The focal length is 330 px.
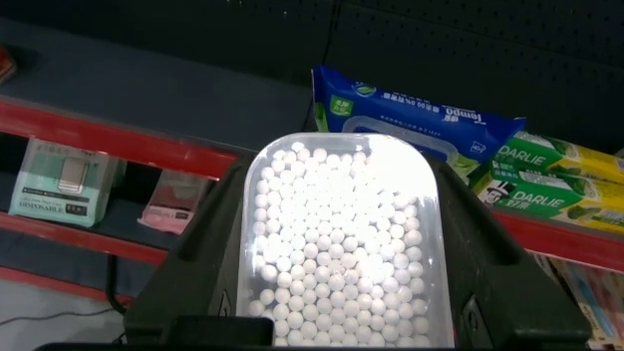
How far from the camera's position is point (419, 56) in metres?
0.542

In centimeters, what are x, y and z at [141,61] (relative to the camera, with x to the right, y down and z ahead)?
(-23.4, -15.6, 44.6)

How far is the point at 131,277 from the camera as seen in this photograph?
101.8cm

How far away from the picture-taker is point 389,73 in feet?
1.702

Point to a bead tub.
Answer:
(341, 266)

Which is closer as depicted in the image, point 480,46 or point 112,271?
point 480,46

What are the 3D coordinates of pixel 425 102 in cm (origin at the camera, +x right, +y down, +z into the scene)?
(10.5, -6.8, 30.6)

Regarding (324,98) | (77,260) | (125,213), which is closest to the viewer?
(324,98)

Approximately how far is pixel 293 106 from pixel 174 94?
15.2 cm

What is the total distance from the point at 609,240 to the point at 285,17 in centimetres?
52.7

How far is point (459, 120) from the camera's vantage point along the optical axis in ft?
0.993

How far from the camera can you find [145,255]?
72.7 cm

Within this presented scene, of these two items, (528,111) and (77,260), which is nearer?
(528,111)

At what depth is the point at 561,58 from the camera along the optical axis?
51.8 centimetres

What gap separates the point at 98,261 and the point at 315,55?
947 mm

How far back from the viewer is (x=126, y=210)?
74.7 cm

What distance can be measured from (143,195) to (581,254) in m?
0.817

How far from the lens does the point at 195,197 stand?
0.753 meters
